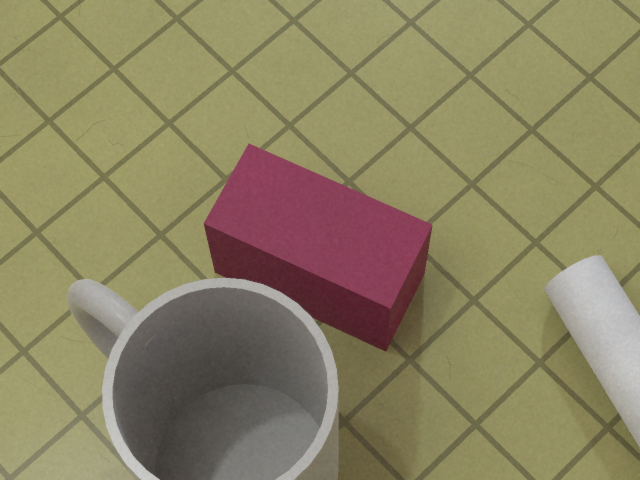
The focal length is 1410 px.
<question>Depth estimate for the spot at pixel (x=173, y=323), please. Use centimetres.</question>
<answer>44</answer>
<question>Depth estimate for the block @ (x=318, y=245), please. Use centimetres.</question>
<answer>49</answer>
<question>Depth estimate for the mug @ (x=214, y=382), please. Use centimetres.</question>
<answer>51</answer>
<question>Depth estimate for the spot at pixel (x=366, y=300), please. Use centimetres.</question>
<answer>48</answer>
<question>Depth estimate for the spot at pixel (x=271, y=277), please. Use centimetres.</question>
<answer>51</answer>
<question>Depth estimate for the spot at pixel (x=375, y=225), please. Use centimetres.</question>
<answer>49</answer>
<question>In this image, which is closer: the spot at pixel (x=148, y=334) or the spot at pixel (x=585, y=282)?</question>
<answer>spot at pixel (x=148, y=334)</answer>
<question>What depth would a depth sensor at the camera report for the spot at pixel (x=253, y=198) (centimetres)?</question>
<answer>50</answer>
